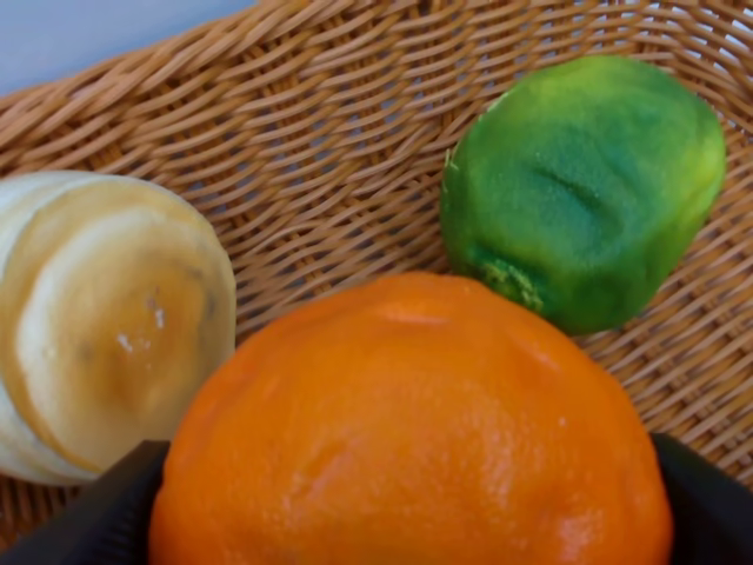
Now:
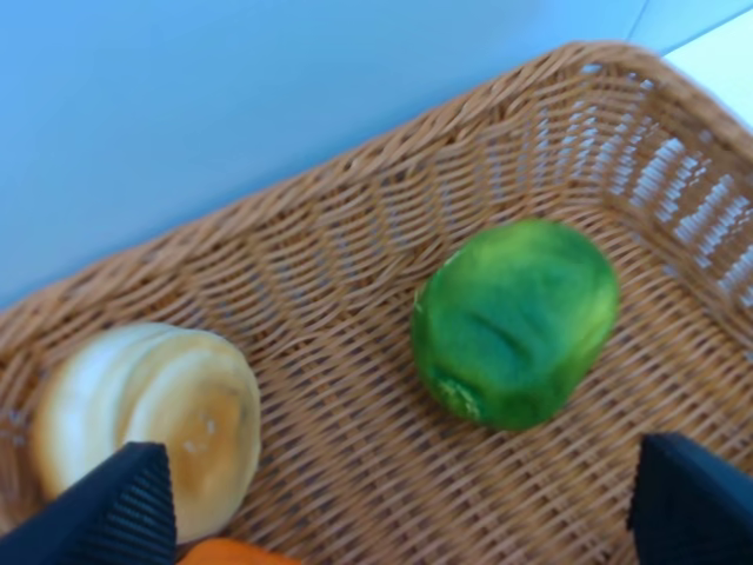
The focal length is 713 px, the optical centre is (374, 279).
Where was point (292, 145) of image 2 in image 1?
out of view
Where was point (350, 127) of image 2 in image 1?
out of view
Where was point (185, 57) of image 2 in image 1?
out of view
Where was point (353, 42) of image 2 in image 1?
out of view
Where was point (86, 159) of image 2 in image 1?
out of view
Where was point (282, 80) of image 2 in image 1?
out of view
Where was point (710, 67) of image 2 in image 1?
out of view
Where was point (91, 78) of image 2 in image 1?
out of view
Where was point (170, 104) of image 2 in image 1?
out of view
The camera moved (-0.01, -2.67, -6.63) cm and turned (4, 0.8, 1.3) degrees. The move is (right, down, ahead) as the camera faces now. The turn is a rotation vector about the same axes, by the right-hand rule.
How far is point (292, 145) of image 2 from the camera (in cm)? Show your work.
Match in image 1: out of view, so can't triangulate
Depth: about 29.8 cm
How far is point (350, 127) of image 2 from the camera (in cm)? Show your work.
Match in image 1: out of view, so can't triangulate
Depth: about 31.1 cm
